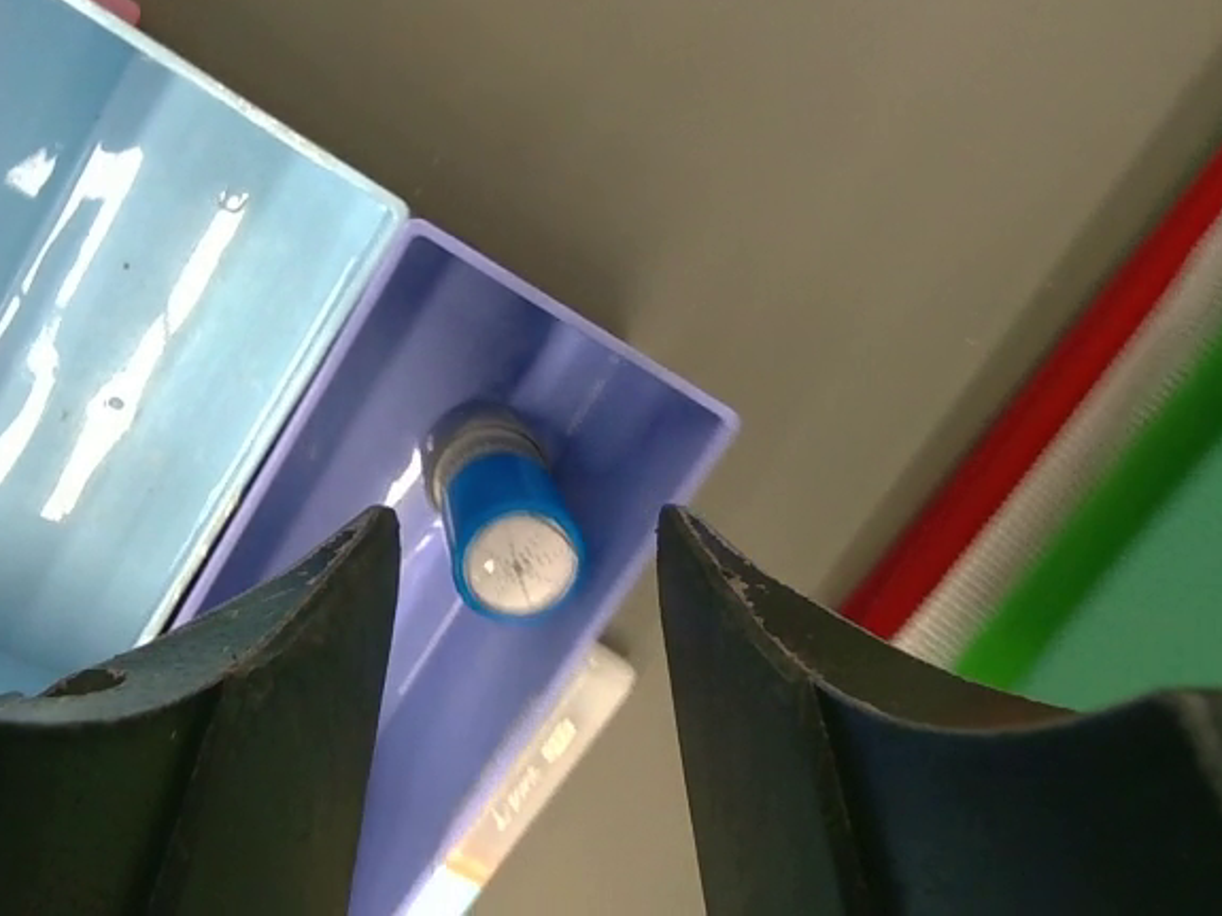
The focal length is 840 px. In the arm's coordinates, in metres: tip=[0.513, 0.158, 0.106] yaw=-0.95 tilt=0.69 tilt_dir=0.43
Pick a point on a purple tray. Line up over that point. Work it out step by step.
Purple tray: pixel (447, 330)
Going straight down, the gripper lands at: (513, 496)
Error right in the image ~ -0.010 m
Error up in the image ~ 0.028 m
Image right, in the arm's axes = (cos(yaw), sin(yaw)) = (cos(-0.95), sin(-0.95)) = (0.582, -0.813)
Image up, in the arm's axes = (-sin(yaw), cos(yaw)) = (0.813, 0.582)
Move = error right * image right + error up * image up = -0.010 * (0.582, -0.813) + 0.028 * (0.813, 0.582) = (0.017, 0.024) m
Goal = tip + move = (0.513, 0.158) + (0.017, 0.024) = (0.530, 0.182) m
Distance to move = sqrt(0.017**2 + 0.024**2) = 0.029 m
Lined up to begin with (within 0.02 m)? 0.029 >= 0.02, so no
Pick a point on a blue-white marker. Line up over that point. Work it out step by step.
Blue-white marker: pixel (517, 553)
Going straight down, the gripper lands at: (513, 496)
Error right in the image ~ 0.000 m
Error up in the image ~ -0.011 m
Image right, in the arm's axes = (cos(yaw), sin(yaw)) = (cos(-0.95), sin(-0.95)) = (0.582, -0.813)
Image up, in the arm's axes = (-sin(yaw), cos(yaw)) = (0.813, 0.582)
Move = error right * image right + error up * image up = 0.000 * (0.582, -0.813) + (-0.011) * (0.813, 0.582) = (-0.009, -0.006) m
Goal = tip + move = (0.513, 0.158) + (-0.009, -0.006) = (0.504, 0.152) m
Distance to move = sqrt((-0.009)**2 + (-0.006)**2) = 0.011 m
Lined up to begin with (within 0.02 m)? 0.011 < 0.02, so yes
